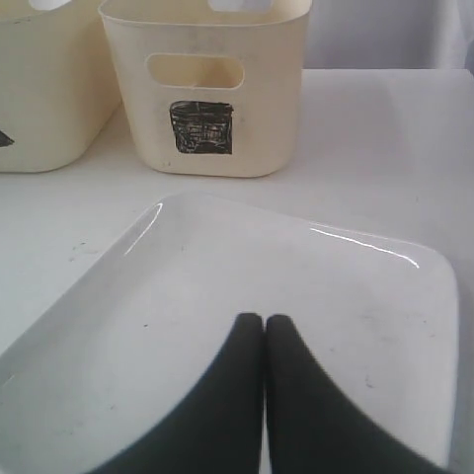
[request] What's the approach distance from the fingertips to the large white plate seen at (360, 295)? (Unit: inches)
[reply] Roughly 7.9 inches ahead of the tips.
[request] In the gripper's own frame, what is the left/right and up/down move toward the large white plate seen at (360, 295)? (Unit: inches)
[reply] Move the gripper 2.8 inches to the right and 3.9 inches down.
